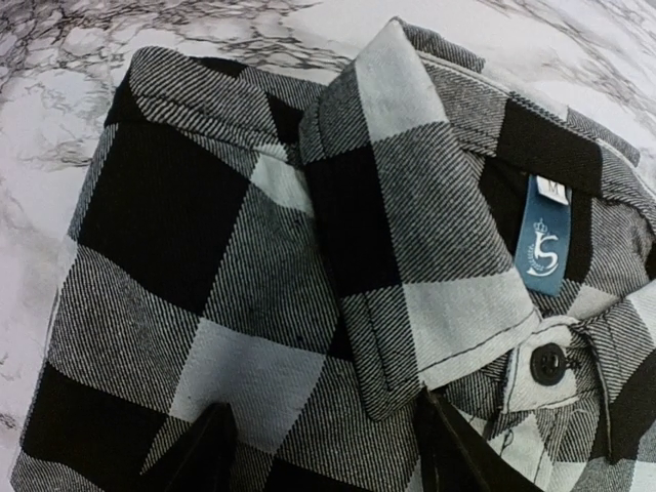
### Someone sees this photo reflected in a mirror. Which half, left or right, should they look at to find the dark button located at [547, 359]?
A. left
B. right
A.

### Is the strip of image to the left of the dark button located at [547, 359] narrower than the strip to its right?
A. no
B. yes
A.

